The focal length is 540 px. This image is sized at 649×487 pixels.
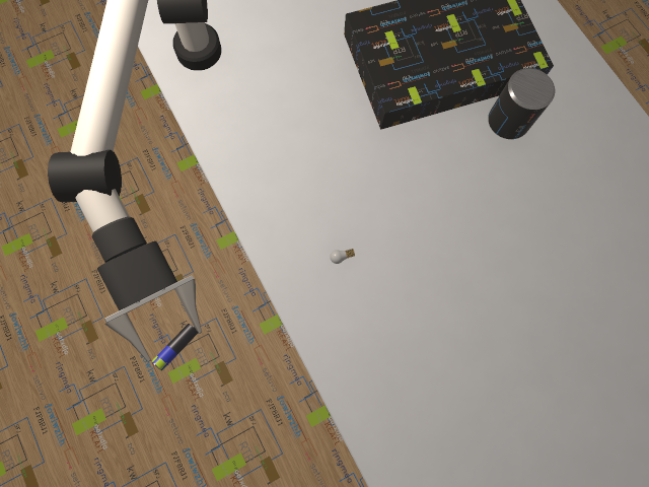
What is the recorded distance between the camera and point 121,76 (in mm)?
683

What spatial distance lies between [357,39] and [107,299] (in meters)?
1.293

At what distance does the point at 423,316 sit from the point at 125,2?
0.615 metres

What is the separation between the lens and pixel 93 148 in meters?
0.663

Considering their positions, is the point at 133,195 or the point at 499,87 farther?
the point at 133,195

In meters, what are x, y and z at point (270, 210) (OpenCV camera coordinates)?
(-0.091, -0.055, 0.904)

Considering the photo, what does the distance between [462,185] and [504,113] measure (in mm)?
133

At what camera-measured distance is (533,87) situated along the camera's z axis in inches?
33.54

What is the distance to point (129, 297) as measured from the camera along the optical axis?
0.654 meters

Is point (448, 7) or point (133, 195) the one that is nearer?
point (448, 7)

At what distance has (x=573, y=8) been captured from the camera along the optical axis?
7.088 ft

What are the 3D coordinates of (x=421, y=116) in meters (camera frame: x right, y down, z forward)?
(0.170, -0.223, 0.948)

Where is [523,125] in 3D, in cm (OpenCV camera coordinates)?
(32.9, -19.5, 89.5)

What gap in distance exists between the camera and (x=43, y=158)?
6.367 feet

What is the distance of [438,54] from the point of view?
0.927m

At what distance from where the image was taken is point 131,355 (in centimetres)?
175.6

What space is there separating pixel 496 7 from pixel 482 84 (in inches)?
6.26

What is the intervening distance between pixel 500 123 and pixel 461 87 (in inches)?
3.49

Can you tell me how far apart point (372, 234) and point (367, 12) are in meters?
0.394

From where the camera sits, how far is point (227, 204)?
90.5 centimetres

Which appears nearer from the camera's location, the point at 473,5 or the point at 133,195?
the point at 473,5
